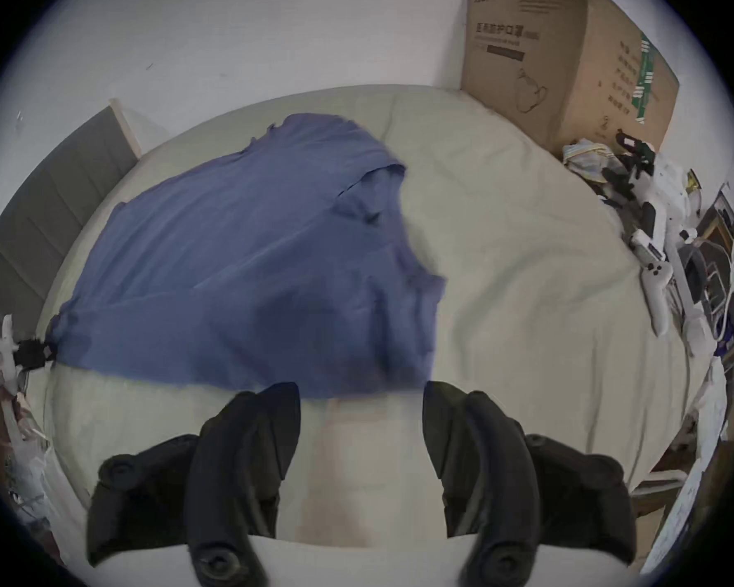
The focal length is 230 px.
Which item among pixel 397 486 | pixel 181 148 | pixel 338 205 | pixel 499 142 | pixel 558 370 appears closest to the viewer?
pixel 397 486

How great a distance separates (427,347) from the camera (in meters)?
0.16

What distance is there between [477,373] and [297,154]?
15.12 inches

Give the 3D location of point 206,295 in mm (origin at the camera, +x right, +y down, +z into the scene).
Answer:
(-155, 3, 191)

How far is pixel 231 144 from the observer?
0.40 m

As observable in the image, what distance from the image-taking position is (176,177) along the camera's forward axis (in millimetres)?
355

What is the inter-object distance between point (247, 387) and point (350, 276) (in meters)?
0.12

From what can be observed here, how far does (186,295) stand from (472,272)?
28.3 centimetres

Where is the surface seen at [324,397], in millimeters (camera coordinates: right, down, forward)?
(-29, 71, 150)

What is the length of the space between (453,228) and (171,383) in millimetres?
312

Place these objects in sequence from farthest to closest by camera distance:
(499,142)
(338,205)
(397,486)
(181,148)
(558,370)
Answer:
(181,148) → (499,142) → (338,205) → (558,370) → (397,486)

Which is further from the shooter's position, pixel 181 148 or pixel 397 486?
pixel 181 148

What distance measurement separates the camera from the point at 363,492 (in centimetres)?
11.8

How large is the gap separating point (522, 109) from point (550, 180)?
0.32m

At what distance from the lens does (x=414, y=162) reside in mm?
297

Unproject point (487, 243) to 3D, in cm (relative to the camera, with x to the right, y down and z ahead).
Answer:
(12.5, -5.1, 21.8)

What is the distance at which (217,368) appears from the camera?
16.4 cm

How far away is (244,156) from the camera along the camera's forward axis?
35.0cm

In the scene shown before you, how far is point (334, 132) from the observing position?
364 millimetres

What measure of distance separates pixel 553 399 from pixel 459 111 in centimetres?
64.2

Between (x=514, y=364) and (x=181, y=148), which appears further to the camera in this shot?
(x=181, y=148)

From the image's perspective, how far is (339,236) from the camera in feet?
0.72

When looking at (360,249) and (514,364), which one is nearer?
(514,364)
